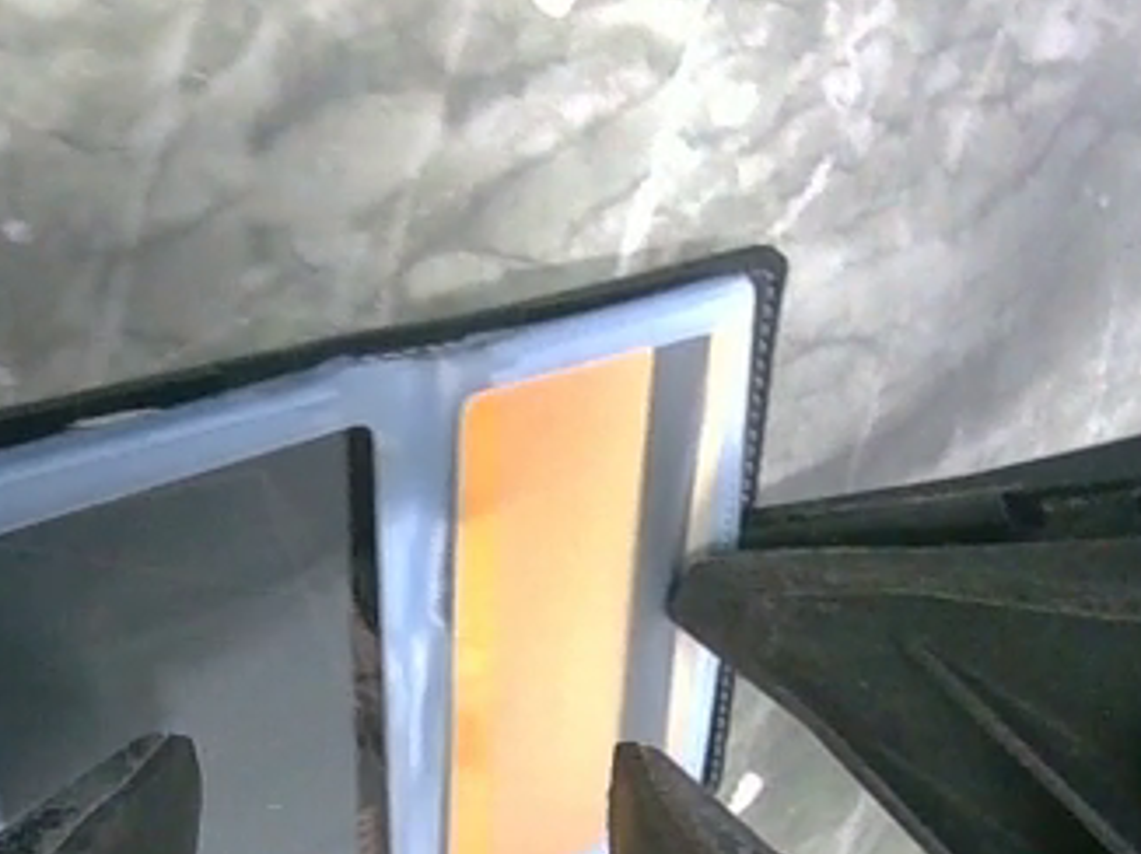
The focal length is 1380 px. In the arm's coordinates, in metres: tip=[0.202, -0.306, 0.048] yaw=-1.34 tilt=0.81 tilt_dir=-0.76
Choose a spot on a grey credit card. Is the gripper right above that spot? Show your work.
Grey credit card: at (197, 607)
Going straight down, the gripper lands at: (290, 667)
Error right in the picture: about -0.012 m
Error up in the picture: about 0.012 m
Picture right, in the arm's axes = (cos(yaw), sin(yaw)) = (cos(-1.34), sin(-1.34)) = (0.229, -0.973)
Picture up, in the arm's axes = (-sin(yaw), cos(yaw)) = (0.973, 0.229)
Move = error right * picture right + error up * picture up = -0.012 * (0.229, -0.973) + 0.012 * (0.973, 0.229) = (0.009, 0.014) m
Goal = tip + move = (0.202, -0.306) + (0.009, 0.014) = (0.211, -0.292) m
Length of the move = sqrt(0.009^2 + 0.014^2) = 0.017 m
Lined up (within 0.02 m)? 0.017 < 0.02, so yes
